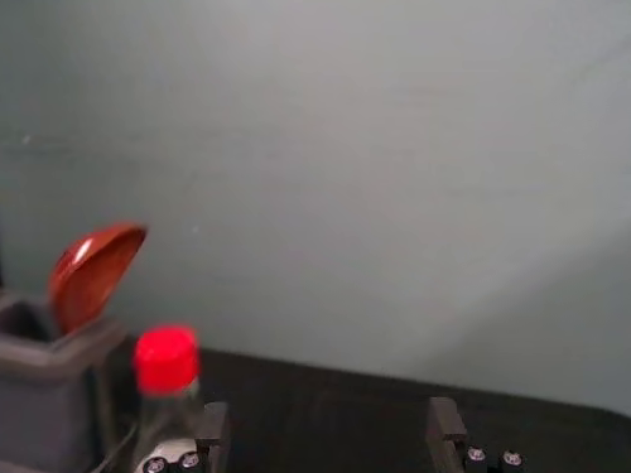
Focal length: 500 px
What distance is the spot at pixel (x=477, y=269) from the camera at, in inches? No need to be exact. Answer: 32 inches.
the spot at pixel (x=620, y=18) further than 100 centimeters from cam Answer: nope
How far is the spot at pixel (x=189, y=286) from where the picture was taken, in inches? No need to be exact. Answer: Estimated at 36 inches.
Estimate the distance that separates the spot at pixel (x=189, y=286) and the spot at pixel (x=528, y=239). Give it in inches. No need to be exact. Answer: I'd say 23 inches.
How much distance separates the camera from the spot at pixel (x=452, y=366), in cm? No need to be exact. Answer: 87 centimeters from the camera.
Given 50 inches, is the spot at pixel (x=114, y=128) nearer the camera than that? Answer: yep
